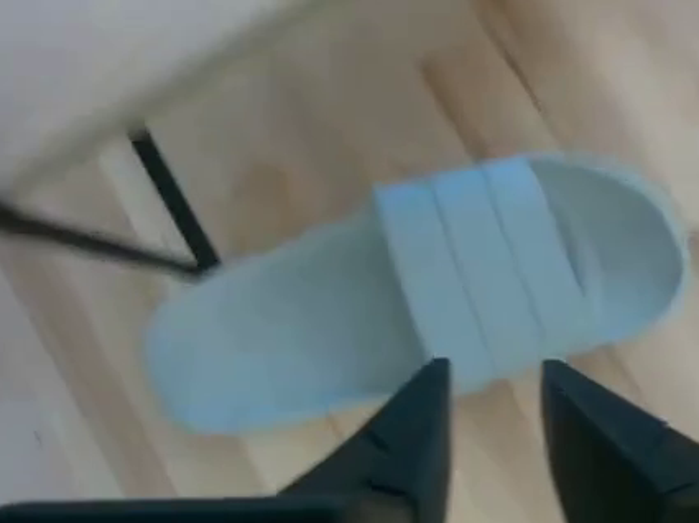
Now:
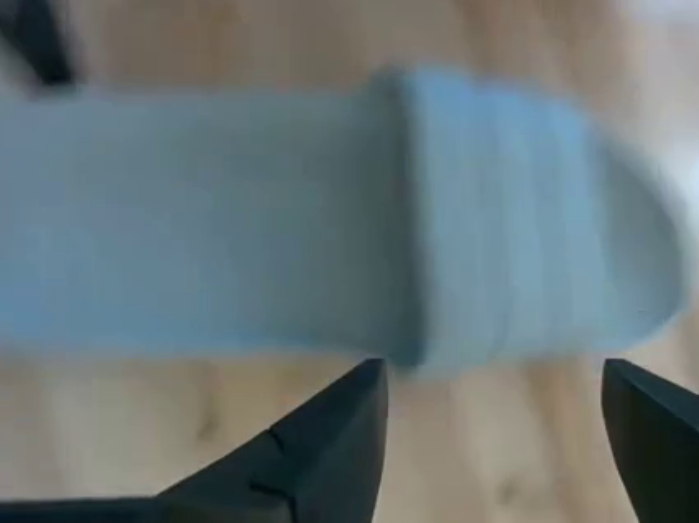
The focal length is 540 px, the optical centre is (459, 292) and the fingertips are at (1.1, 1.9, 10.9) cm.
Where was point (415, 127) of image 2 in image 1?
[386, 232]
